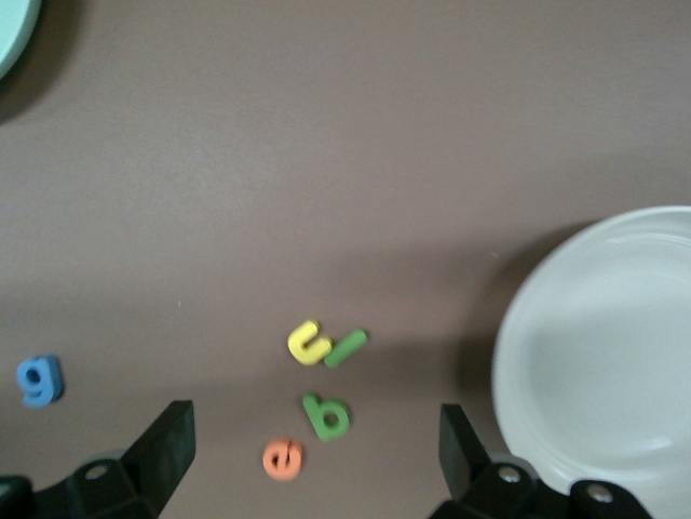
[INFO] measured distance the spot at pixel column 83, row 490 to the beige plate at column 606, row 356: 286 mm
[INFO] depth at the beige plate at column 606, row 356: 268 mm
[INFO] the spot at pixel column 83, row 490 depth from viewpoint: 99 mm
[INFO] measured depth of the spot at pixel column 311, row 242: 270 mm
